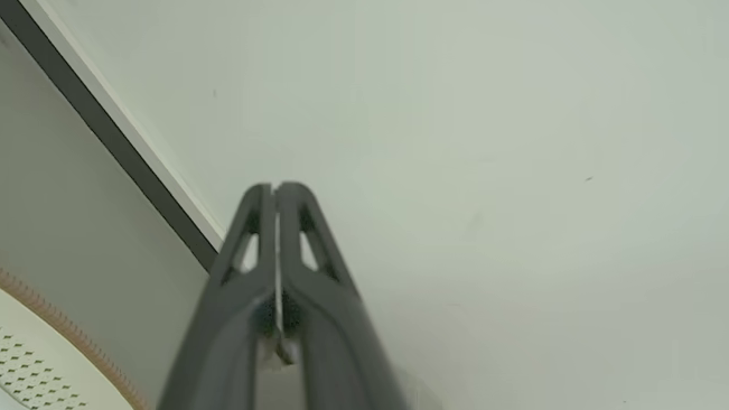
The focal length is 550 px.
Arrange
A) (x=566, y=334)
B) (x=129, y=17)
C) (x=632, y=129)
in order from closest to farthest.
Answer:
1. (x=129, y=17)
2. (x=632, y=129)
3. (x=566, y=334)

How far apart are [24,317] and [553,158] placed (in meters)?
0.658

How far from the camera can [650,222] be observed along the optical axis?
2.781 feet

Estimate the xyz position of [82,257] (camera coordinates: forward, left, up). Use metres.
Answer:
(0.655, 0.357, -0.069)

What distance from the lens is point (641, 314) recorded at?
3.188 ft

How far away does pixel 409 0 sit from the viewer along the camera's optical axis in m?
0.632

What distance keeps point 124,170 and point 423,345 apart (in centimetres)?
60.7

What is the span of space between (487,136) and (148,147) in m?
0.468

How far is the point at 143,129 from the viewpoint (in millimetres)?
739

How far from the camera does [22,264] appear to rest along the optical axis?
563mm

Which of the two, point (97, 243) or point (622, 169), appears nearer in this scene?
point (97, 243)

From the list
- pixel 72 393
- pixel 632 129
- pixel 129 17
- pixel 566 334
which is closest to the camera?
pixel 72 393

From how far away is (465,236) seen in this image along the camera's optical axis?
0.867 metres

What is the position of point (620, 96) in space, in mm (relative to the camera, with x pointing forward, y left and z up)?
(720, -310, 134)

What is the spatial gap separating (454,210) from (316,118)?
250mm

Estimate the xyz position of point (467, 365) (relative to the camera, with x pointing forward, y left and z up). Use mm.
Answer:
(1070, -182, -290)

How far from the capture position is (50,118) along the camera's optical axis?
661 mm

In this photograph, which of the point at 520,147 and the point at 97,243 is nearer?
the point at 97,243

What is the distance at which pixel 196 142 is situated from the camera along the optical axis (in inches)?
29.75

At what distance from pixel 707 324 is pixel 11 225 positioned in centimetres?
103.7

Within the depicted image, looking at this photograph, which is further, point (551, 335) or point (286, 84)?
point (551, 335)

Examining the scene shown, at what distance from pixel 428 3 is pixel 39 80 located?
51.0cm

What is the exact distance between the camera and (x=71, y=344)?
1.446 feet
